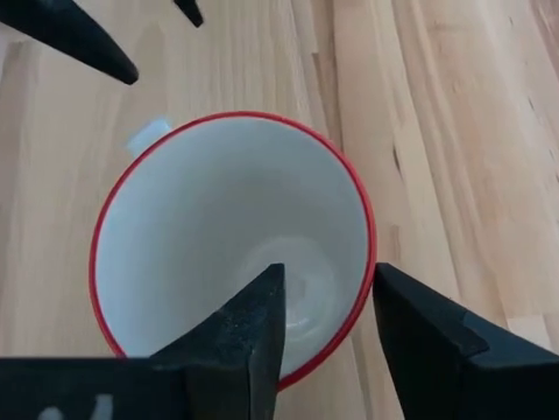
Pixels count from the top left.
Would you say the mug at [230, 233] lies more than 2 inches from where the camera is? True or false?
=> True
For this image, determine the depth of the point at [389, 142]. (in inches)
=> 10.9
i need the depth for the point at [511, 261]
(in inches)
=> 9.5
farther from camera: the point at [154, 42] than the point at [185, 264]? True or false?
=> True
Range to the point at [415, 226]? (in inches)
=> 10.0
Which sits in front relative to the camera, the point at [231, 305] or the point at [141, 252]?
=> point at [231, 305]
